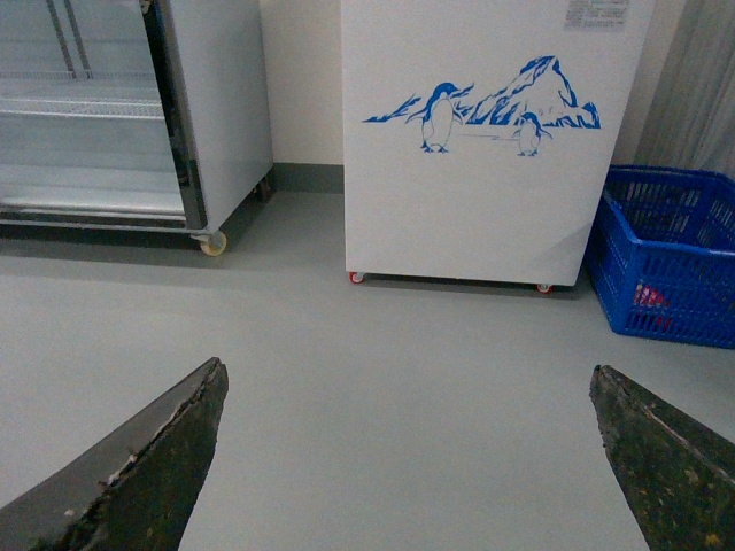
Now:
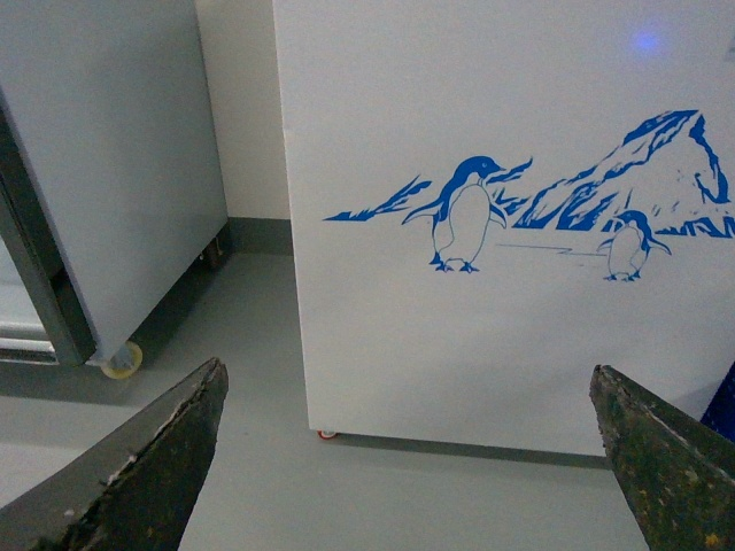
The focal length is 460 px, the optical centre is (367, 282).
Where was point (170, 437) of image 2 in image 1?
on the gripper
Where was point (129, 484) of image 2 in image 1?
on the gripper
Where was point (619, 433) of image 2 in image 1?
on the gripper
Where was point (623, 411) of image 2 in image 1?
on the gripper
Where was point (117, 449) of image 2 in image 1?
on the gripper
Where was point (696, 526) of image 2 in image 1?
on the gripper
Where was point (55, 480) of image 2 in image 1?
on the gripper
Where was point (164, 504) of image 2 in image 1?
on the gripper
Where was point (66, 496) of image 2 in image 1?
on the gripper
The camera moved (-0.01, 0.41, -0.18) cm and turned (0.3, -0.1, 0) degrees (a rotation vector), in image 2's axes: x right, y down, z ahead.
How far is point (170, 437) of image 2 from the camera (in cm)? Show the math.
Same point in image 1: it moves with the camera, so can't triangulate
Depth by eye ≈ 7.6 cm
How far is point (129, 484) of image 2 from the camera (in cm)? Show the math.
Same point in image 1: it moves with the camera, so can't triangulate
Depth by eye ≈ 6.6 cm
